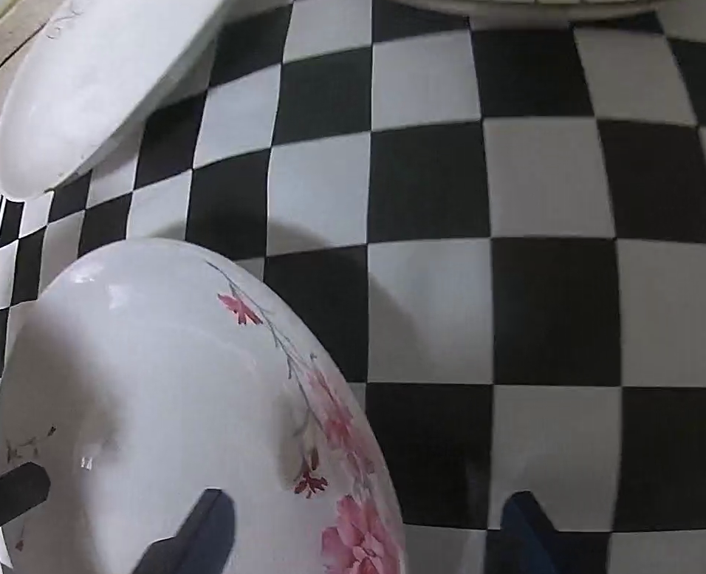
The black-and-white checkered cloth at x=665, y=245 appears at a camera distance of 0.117 m.
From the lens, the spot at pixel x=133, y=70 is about 0.215 m away.
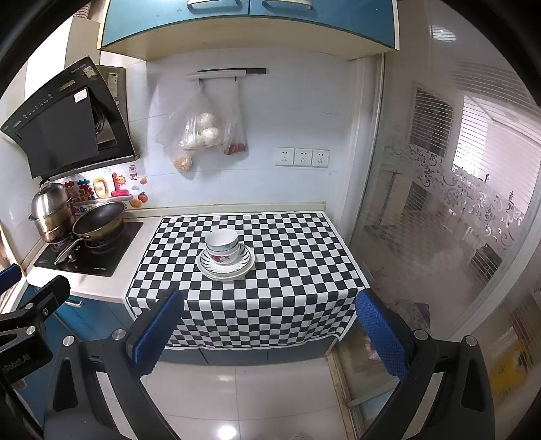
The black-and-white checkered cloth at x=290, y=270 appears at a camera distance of 0.751 m.
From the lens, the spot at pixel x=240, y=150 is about 0.878 m away.
